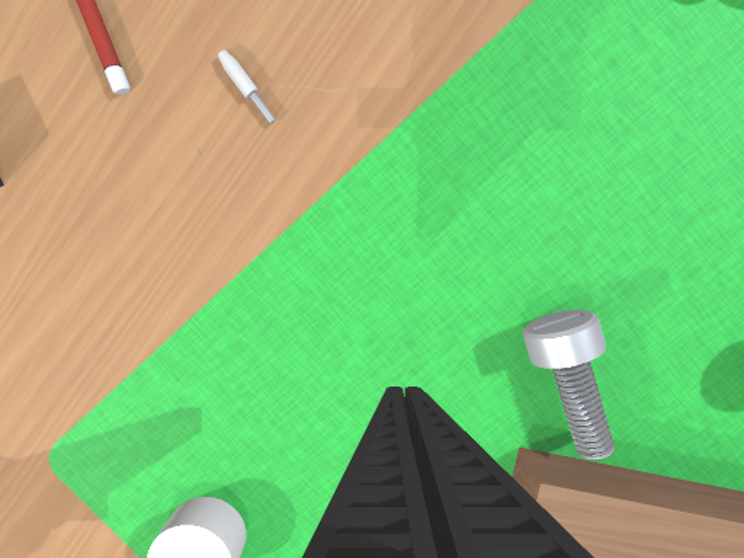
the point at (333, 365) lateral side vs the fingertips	left
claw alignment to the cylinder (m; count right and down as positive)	(-0.103, +0.108)
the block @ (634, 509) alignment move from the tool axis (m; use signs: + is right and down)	(+0.122, +0.085)
